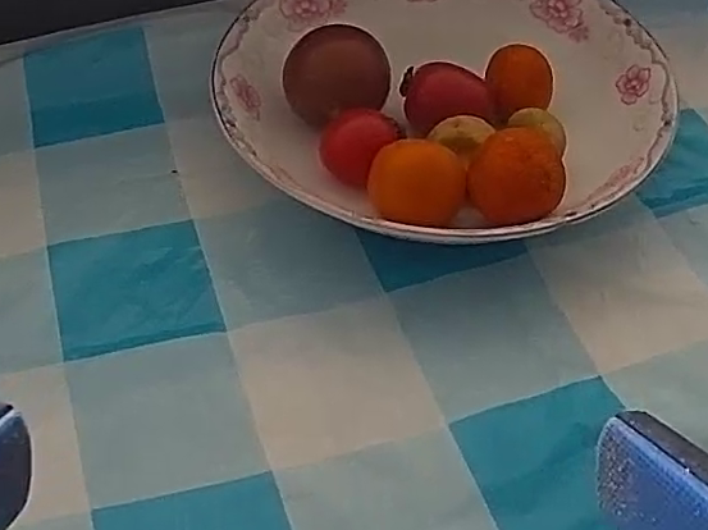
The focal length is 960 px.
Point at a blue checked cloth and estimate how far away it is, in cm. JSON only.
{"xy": [177, 283], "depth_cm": 32.2}
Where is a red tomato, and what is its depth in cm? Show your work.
Pixel: (356, 142)
Edge pixels: (333, 177), (376, 112)
Span in the image = sqrt((376 - 333)^2 + (177 - 112)^2) = 78 px
True span ≈ 2.8 cm
Depth = focal length * true span / span in the image = 960 * 2.8 / 78 = 34.5 cm
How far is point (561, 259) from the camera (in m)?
0.33
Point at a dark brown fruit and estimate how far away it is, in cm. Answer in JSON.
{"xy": [337, 72], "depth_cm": 35.0}
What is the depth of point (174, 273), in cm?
32.5
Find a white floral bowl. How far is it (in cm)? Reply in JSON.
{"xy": [574, 14], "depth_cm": 39.2}
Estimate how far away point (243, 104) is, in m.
0.36
